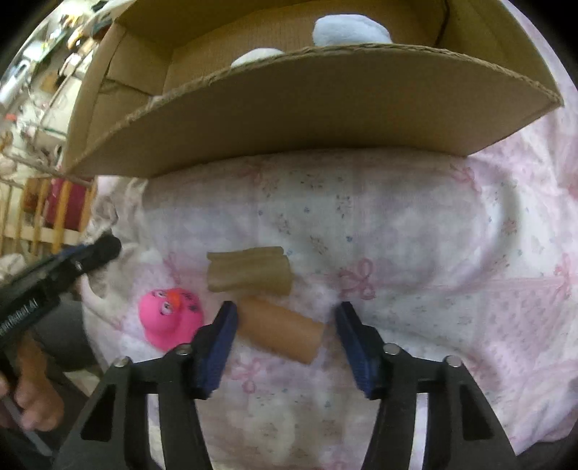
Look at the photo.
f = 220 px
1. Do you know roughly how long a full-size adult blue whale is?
About 25 to 30 metres
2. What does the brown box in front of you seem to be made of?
It seems to be made of cardboard.
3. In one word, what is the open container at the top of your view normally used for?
Storage
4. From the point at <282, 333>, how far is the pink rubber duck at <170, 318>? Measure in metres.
0.066 m
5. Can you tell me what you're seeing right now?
My two black gripper fingers are over a pale floral cloth with two beige fabric pieces and a pink toy on it, and an open brown box is behind them.
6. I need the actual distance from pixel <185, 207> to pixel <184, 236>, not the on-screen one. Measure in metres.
0.021 m
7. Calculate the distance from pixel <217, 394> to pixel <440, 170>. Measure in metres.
0.186 m
